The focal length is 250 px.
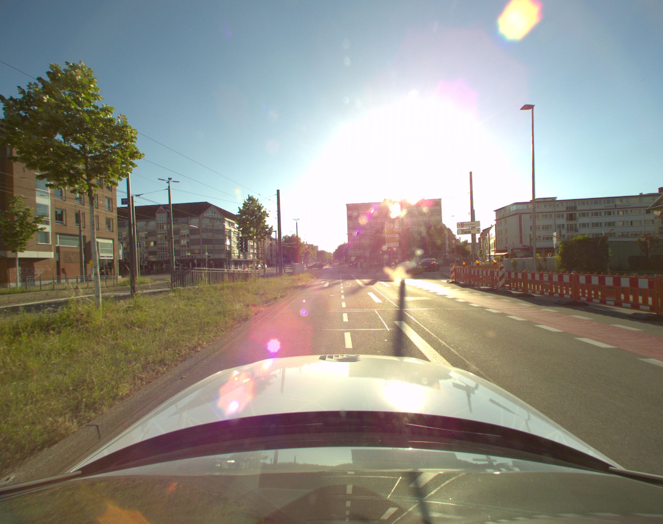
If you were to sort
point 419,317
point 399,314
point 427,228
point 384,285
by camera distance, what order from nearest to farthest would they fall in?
point 419,317
point 399,314
point 384,285
point 427,228

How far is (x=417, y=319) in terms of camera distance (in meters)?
6.39

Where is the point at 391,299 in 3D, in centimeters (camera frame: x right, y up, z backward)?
(216, -153, -975)

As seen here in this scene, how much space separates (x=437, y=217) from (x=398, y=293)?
7112 cm

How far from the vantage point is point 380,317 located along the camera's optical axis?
675cm

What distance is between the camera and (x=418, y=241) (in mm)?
69129

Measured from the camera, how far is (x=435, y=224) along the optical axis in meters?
69.3

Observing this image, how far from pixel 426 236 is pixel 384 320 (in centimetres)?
6860

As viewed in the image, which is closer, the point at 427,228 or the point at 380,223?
the point at 427,228

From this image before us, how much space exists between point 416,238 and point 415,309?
65783 millimetres

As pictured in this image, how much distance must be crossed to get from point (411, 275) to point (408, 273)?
68 centimetres

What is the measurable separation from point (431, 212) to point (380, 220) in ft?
51.4

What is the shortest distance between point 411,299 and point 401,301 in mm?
645

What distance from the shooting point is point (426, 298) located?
9886mm

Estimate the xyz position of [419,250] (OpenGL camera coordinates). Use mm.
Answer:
(25720, 3024, -76252)

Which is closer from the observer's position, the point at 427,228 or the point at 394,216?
the point at 427,228

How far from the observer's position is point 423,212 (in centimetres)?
7633

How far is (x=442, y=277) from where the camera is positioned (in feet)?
71.4

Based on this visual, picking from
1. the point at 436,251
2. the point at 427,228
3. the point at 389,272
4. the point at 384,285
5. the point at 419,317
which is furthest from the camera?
the point at 436,251

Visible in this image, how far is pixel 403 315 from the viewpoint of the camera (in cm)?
698

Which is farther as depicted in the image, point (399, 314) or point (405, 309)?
point (405, 309)

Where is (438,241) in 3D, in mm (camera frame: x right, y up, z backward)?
(28437, 5334, -69302)

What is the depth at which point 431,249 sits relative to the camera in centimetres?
7135
